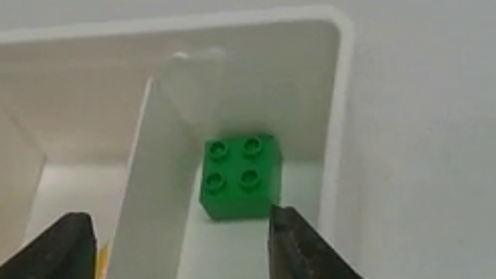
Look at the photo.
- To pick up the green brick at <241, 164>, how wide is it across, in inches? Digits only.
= 1.4
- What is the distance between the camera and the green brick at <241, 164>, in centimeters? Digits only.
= 35.0
